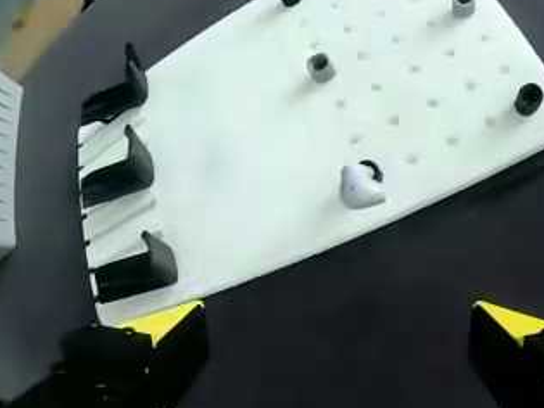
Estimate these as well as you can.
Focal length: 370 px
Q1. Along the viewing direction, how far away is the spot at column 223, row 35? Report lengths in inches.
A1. 8.5

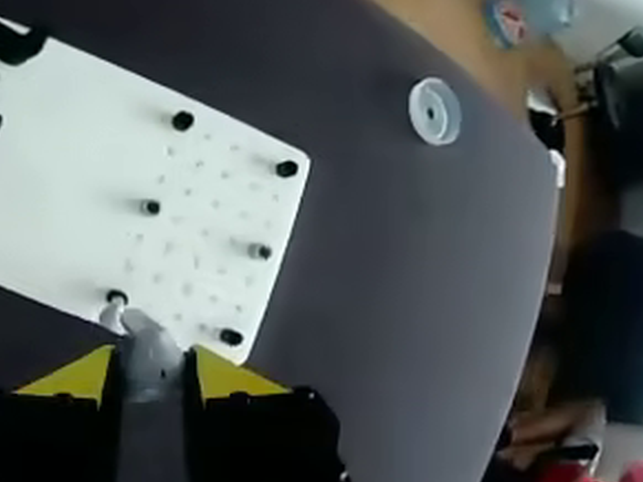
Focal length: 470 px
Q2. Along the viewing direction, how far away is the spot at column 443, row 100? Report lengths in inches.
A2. 17.1

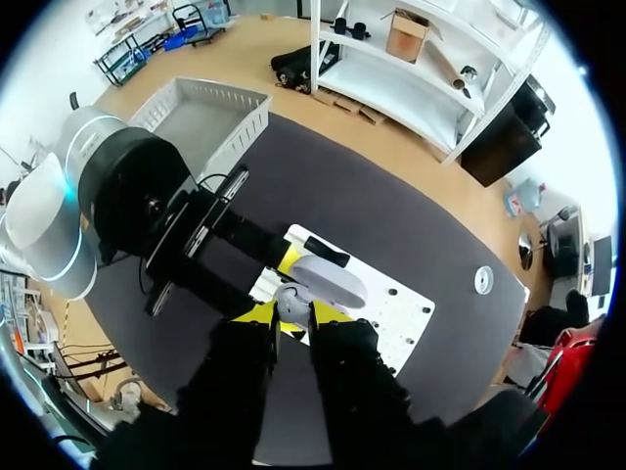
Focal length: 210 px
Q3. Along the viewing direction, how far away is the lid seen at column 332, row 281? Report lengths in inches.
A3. 4.3

